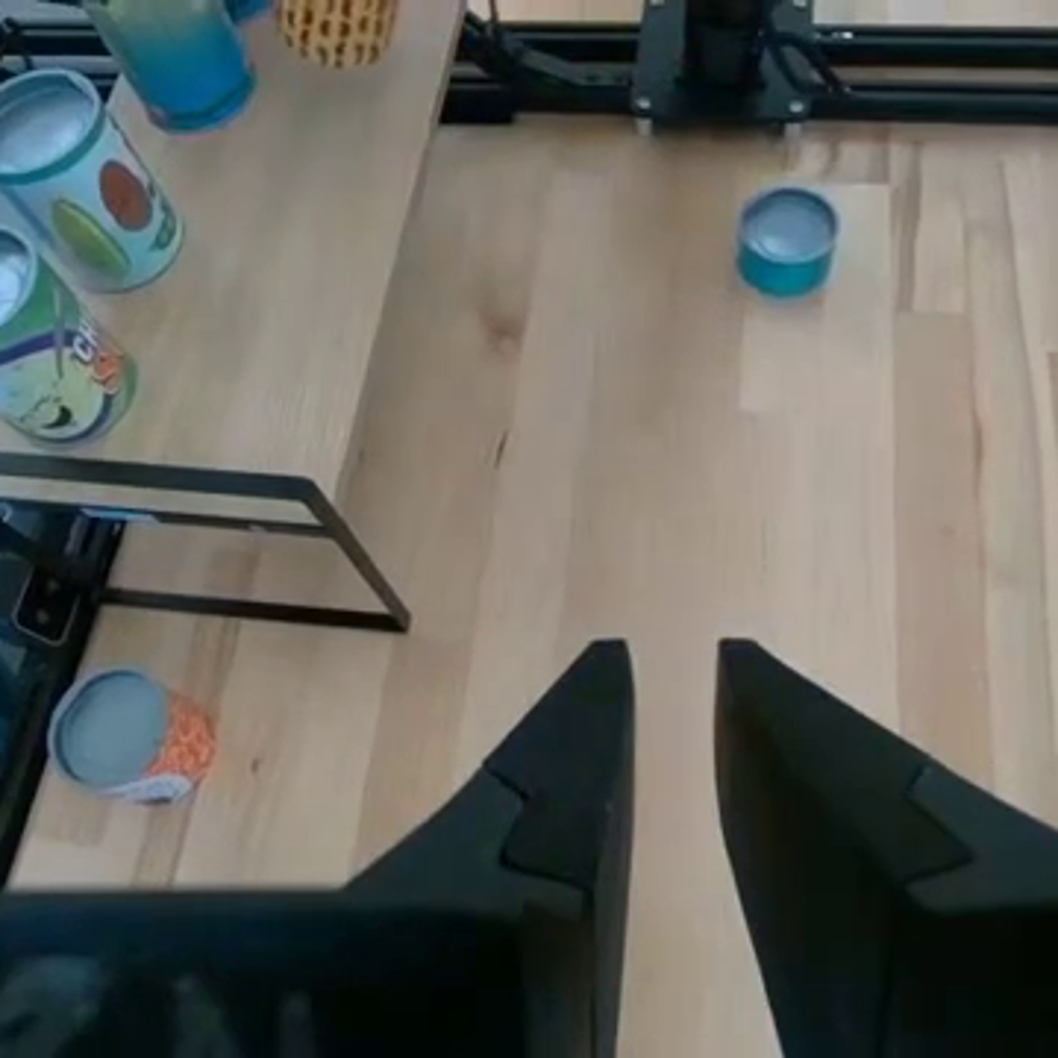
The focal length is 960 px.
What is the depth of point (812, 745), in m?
0.077
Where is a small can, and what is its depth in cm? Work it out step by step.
Location: (130, 733)
Opposite edges: (59, 702), (203, 774)
Apparent size = sqrt((203 - 59)**2 + (774 - 702)**2) = 161 px
True size ~ 8.4 cm
Depth = focal length * true size / apparent size = 960 * 8.4 / 161 = 50.1 cm
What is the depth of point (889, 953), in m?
0.059
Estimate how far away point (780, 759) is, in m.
0.077
